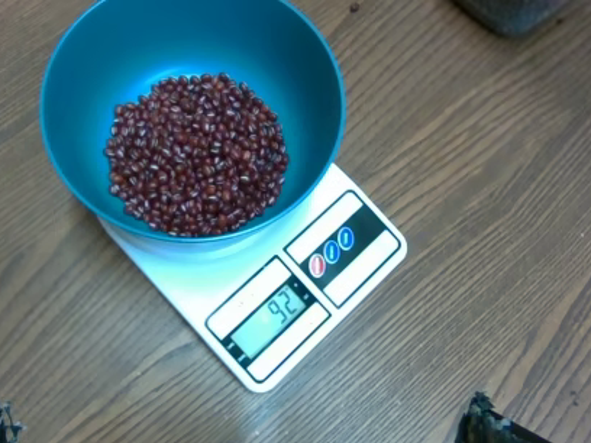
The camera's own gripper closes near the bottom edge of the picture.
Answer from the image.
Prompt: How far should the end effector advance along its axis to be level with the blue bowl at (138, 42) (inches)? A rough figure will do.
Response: 10 in.

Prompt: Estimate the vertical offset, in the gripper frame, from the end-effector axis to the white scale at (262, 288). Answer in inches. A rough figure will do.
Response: Down 3 in.

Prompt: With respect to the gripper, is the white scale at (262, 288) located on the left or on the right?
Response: Right.

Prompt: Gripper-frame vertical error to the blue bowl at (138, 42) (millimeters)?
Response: Up 66 mm.

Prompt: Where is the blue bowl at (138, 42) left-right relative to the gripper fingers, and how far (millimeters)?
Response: Left 64 mm.

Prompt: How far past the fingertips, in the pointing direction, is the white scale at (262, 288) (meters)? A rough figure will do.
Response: 0.20 m.

